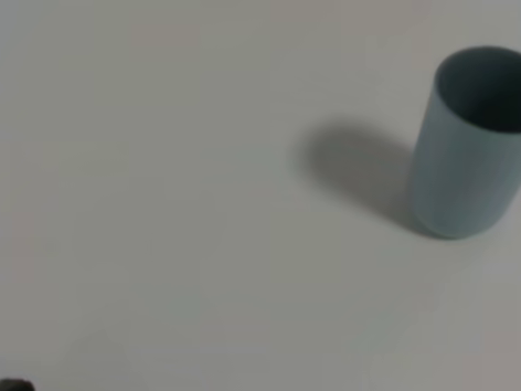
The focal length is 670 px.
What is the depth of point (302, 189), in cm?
40.4
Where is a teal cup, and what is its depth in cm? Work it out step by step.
Position in the image: (495, 105)
Edge pixels: (459, 237), (510, 51)
Size in the image = √((510 - 459)² + (237 - 51)²) = 193 px
True size ≈ 10.1 cm
Depth = focal length × true size / size in the image = 670 × 10.1 / 193 = 35.1 cm
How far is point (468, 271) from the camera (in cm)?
37.3
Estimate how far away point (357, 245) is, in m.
0.380
